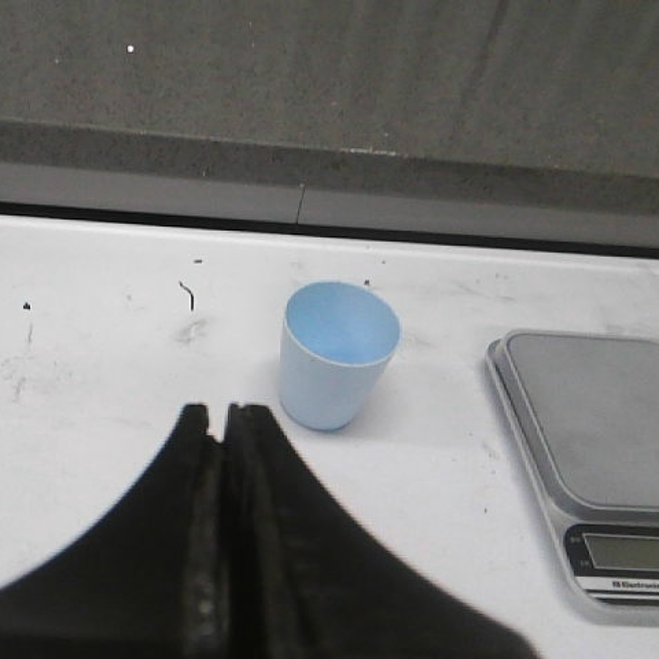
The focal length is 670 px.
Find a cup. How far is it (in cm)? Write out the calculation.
Location: (339, 337)
Endpoints: (291, 417), (362, 288)
Size in pixels = √((362 - 291)² + (417 - 288)²) = 147 px
True size ≈ 10.0 cm
Depth = focal length · true size / size in pixels = 670 · 10.0 / 147 = 45.6 cm
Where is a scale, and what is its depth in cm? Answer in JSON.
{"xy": [586, 397], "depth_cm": 45.8}
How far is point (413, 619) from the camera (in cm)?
6.1
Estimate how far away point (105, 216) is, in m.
0.610
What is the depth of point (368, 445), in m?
0.461
